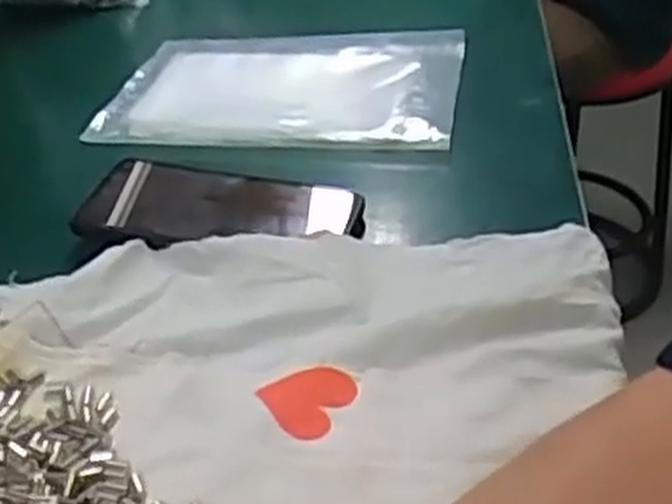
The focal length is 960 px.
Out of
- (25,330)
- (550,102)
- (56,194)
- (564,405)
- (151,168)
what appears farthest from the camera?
(56,194)

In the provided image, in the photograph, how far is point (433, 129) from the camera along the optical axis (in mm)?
642

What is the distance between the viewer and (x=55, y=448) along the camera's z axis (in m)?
0.417

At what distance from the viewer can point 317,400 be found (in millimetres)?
442

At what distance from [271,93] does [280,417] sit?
1.080 feet

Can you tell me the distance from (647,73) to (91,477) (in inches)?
48.94

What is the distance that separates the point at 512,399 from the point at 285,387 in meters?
0.102

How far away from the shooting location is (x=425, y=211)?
577 mm

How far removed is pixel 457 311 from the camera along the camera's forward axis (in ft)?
1.566

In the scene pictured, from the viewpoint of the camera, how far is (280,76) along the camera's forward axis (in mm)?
730

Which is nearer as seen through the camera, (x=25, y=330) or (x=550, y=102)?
(x=25, y=330)

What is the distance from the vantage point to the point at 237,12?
3.718 ft

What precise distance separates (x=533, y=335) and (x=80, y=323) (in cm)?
22.9

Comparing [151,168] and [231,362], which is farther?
[151,168]

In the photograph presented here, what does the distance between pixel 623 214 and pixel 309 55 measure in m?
1.411

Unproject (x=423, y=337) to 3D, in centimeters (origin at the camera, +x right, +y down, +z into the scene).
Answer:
(4.2, 4.1, 47.0)

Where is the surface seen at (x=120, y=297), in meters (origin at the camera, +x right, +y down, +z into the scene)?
(-0.116, 0.024, 0.512)

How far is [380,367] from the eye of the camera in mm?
455

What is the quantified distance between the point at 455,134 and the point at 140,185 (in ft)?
0.693

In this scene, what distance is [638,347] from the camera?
5.413ft

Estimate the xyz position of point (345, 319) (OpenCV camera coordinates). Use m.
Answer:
(0.004, 0.034, 0.486)

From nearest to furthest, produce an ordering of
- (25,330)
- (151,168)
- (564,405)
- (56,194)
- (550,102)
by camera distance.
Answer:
(564,405) → (25,330) → (151,168) → (550,102) → (56,194)
